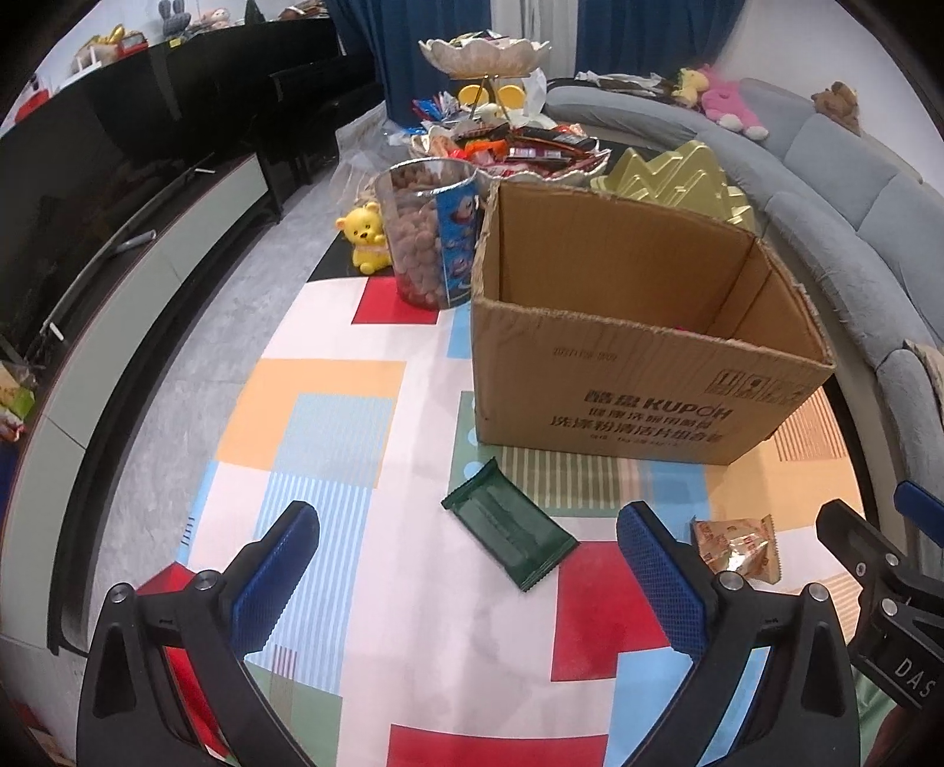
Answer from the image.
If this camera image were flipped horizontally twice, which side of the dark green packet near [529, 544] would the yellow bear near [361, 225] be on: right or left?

left

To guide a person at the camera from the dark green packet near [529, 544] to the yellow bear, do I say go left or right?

left

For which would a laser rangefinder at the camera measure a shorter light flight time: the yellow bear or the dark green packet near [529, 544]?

the dark green packet

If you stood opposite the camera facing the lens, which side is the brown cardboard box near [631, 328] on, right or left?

left

